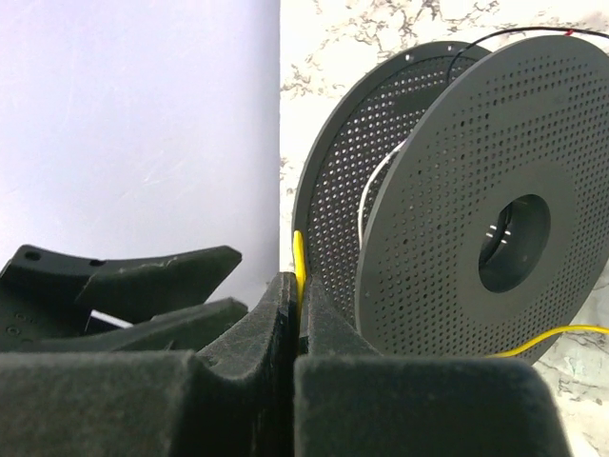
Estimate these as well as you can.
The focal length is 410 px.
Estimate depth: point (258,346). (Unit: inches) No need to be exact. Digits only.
3
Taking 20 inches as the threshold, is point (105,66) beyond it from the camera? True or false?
true
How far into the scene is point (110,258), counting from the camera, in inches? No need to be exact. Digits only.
26
